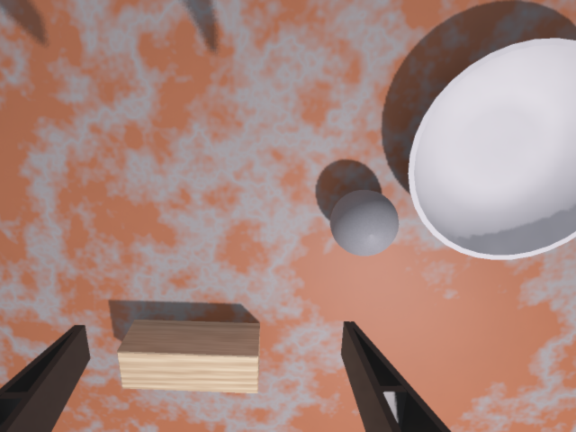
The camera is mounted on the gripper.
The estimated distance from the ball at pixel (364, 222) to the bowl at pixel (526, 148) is 11.0 centimetres.
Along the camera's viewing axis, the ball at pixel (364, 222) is 21.8 centimetres out.
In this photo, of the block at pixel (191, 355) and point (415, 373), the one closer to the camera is the block at pixel (191, 355).
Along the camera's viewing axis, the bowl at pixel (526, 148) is 24.2 centimetres out.
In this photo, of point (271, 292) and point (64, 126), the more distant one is point (271, 292).
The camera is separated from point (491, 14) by 21.9 centimetres.
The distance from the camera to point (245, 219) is 25.6 centimetres.
